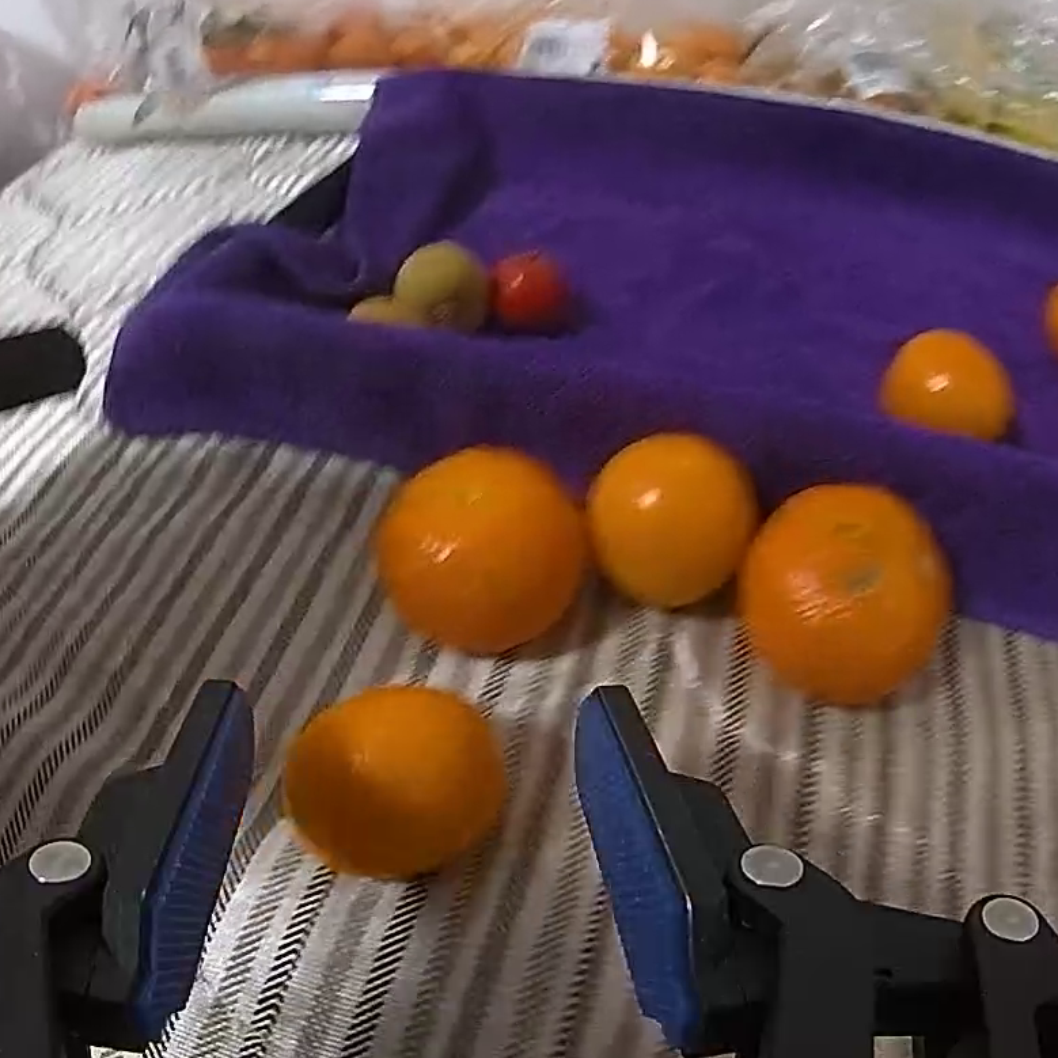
distance from camera to the small orange at pixel (670, 507) (m)?
0.154
What's the straight distance from the small orange at pixel (670, 507) over to the smaller orange at pixel (941, 379) (m)?
0.082
Let me know whether the small orange at pixel (670, 507) exceeds 0.02 metres in width. Answer yes or no.
Yes
